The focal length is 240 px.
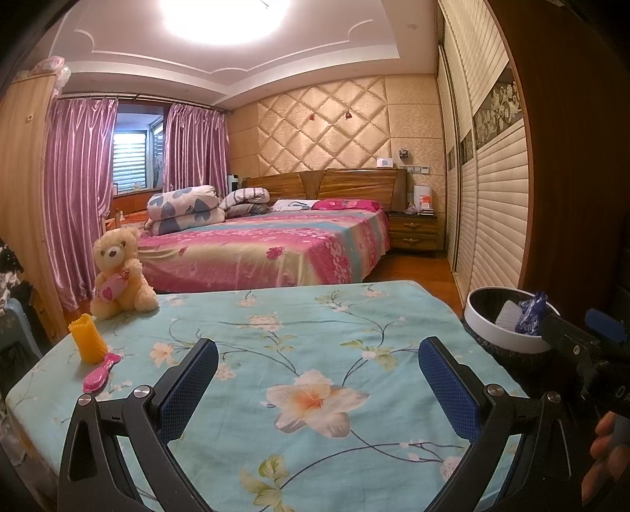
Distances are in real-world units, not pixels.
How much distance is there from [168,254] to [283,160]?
2239 millimetres

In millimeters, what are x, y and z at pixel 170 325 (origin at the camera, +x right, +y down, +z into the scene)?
(-261, 91, 374)

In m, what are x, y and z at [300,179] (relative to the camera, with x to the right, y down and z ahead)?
(-0.184, -0.943, 2.348)

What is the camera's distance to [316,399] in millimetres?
234

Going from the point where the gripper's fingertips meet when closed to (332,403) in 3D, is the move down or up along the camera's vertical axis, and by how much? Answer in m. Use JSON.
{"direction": "down", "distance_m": 0.097}

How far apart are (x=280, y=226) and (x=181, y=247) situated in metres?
0.497

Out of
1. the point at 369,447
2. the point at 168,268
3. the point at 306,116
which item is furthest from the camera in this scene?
the point at 306,116

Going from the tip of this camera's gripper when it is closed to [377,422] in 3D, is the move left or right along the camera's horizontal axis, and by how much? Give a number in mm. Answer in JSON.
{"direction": "right", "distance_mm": 56}

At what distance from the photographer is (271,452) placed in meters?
0.171

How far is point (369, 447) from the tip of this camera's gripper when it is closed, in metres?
0.128

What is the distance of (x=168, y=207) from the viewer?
1.393m

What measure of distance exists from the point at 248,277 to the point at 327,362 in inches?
25.45

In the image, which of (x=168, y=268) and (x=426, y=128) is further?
(x=426, y=128)

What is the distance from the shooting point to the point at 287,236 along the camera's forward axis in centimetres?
92.4

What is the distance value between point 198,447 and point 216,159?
3.199 metres

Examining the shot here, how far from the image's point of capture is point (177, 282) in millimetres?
1035

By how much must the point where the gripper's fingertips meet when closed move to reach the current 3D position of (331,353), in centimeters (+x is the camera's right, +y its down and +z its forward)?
(1.6, 6.8, 17.6)

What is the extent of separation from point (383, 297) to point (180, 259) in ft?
3.115

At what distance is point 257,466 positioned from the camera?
15.4 centimetres

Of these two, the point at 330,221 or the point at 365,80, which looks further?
the point at 365,80

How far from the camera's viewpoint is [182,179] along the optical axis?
240.2 centimetres

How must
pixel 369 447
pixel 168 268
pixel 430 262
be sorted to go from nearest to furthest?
pixel 369 447
pixel 168 268
pixel 430 262

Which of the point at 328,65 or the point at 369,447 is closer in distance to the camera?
the point at 369,447

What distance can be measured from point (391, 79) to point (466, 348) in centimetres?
295.2

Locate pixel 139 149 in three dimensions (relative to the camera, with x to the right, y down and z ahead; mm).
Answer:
(-2281, -1586, 2235)

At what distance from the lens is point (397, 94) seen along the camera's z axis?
2113 mm

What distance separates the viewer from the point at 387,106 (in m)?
2.210
